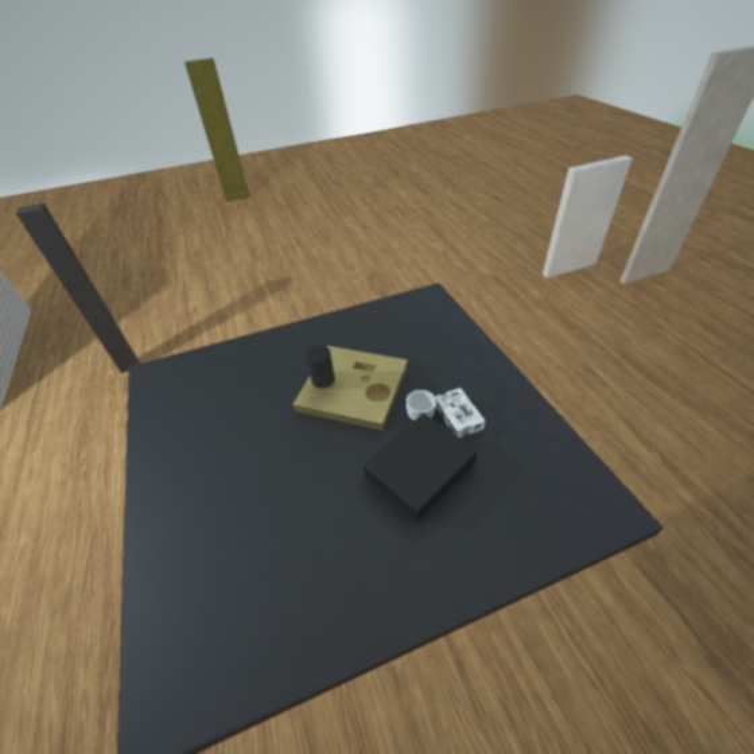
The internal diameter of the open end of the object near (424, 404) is 0.05 metres.
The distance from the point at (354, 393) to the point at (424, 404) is 0.13 metres.
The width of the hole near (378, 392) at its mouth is 0.05 metres.
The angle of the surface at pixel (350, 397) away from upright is 90°.
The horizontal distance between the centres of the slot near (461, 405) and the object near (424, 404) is 0.07 metres.
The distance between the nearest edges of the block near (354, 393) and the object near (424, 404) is 0.03 metres.
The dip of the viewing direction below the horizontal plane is 45°.
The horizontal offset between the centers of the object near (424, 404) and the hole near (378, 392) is 0.09 metres.
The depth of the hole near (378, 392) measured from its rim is 0.02 metres.
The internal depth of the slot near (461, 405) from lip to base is 0.01 metres.
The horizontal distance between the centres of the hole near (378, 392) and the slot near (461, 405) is 0.16 metres.
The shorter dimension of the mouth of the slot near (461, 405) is 0.02 metres.
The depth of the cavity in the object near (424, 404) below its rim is 0.02 metres.
